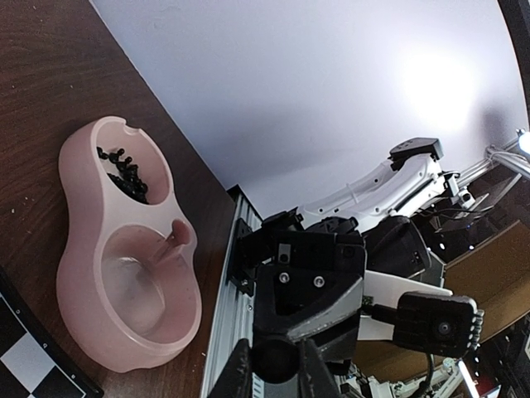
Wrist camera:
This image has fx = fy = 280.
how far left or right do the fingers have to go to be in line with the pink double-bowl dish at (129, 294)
left 6.0 inches

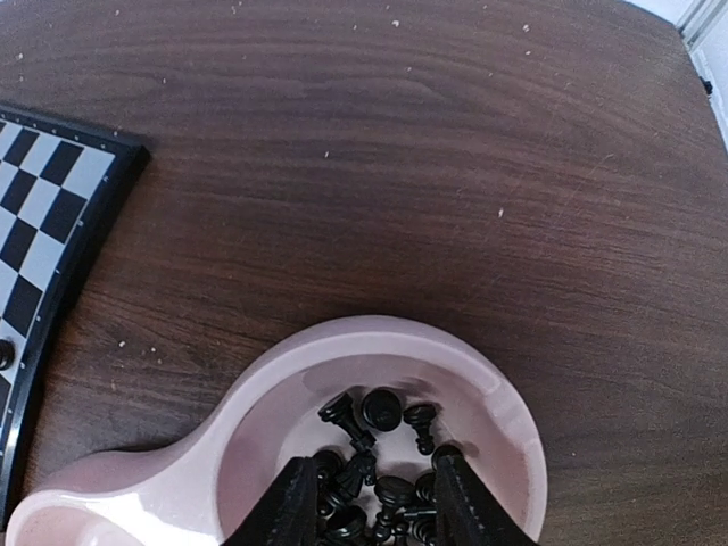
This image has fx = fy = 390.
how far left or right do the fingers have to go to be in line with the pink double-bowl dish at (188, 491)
left 2.8 inches

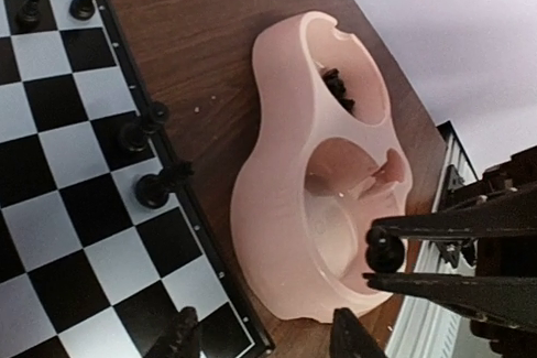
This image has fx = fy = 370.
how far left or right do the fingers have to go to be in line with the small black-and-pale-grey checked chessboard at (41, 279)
left 4.1 inches

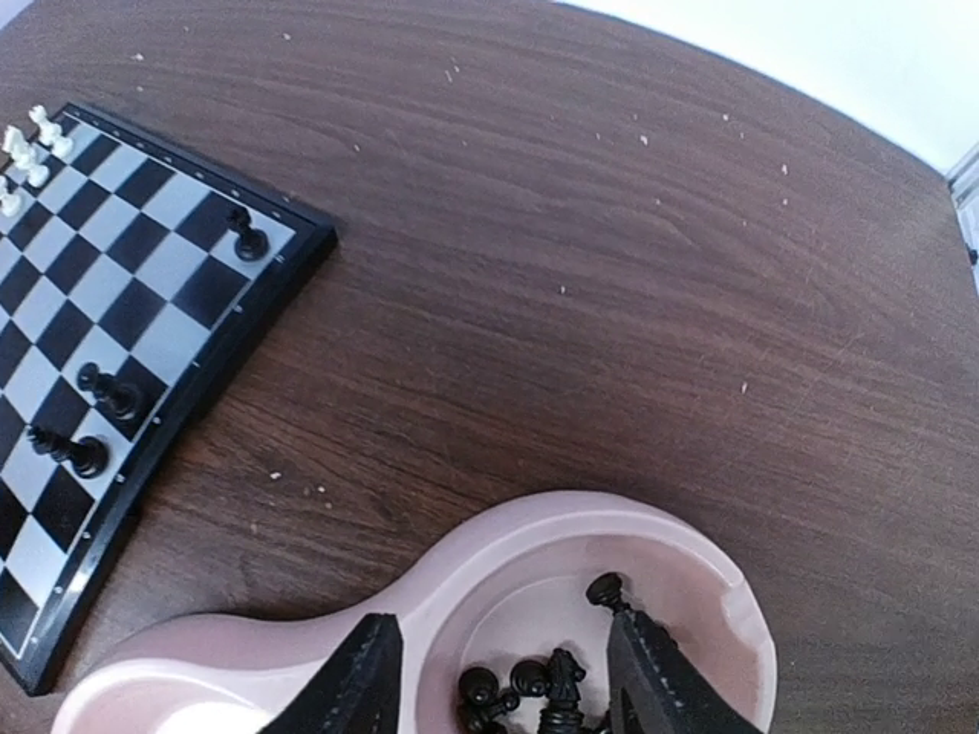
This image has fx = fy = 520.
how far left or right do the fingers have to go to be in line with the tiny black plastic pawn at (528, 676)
right 0.4 inches

